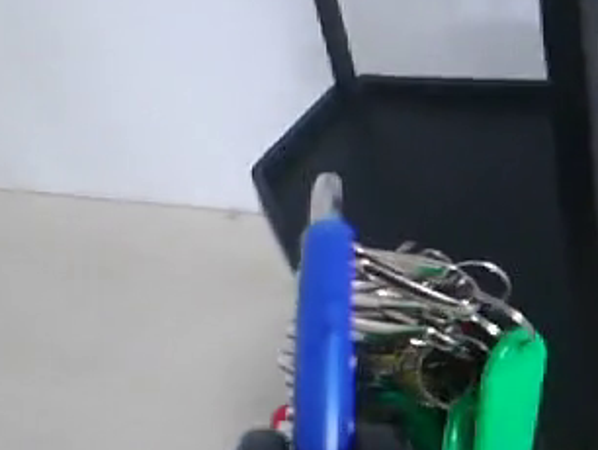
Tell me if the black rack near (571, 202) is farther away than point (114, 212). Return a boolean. false
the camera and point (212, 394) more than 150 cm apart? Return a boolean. false
